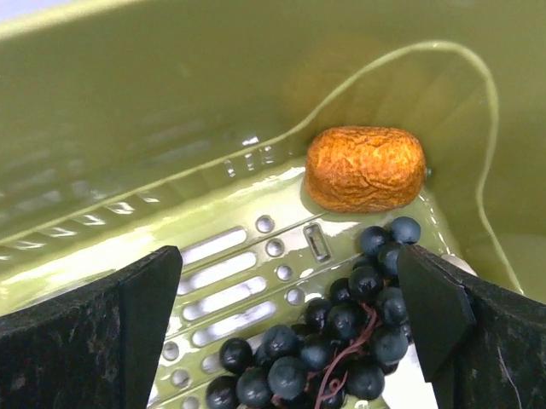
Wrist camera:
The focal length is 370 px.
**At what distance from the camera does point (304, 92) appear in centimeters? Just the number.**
15.9

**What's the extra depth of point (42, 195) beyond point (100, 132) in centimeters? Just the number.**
2.3

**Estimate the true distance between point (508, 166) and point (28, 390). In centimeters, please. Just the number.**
18.0

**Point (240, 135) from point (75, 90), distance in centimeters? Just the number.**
7.3

